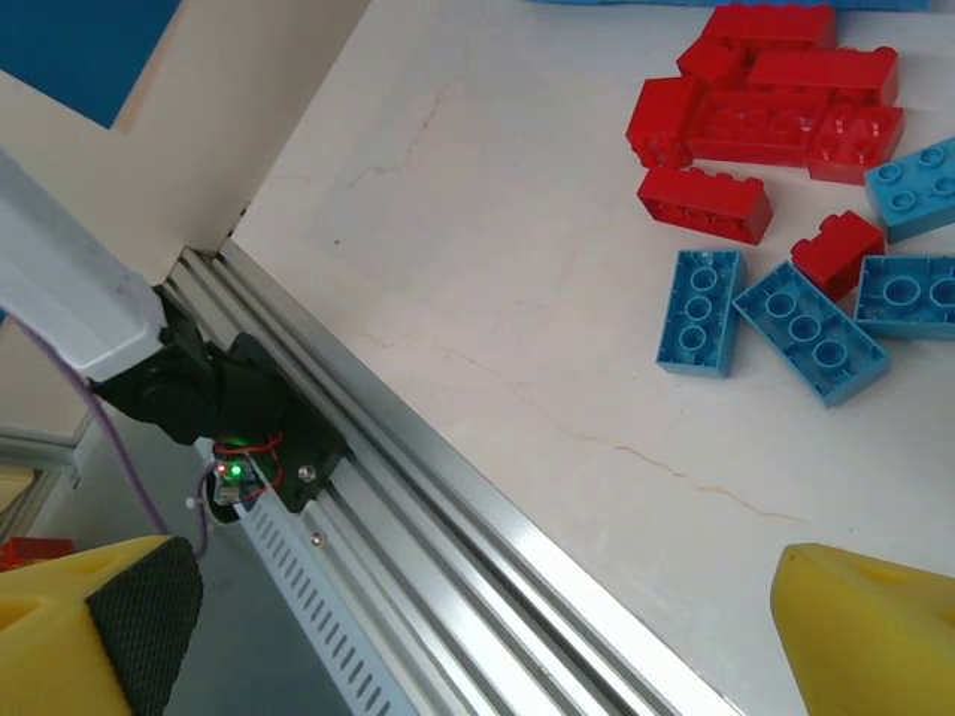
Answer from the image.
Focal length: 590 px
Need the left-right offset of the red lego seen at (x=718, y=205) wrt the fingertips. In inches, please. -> Roughly 4.8 in right for the red lego seen at (x=718, y=205).
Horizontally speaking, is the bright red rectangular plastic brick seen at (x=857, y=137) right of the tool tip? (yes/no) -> Yes.
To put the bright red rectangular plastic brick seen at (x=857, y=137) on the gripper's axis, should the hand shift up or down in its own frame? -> To aim directly at the bright red rectangular plastic brick seen at (x=857, y=137), the end effector must shift, in its own frame, up.
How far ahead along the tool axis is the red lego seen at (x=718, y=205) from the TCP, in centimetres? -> 23.4 cm from the fingertips.
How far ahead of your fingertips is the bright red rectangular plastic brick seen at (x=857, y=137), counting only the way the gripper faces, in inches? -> Roughly 9.0 in.
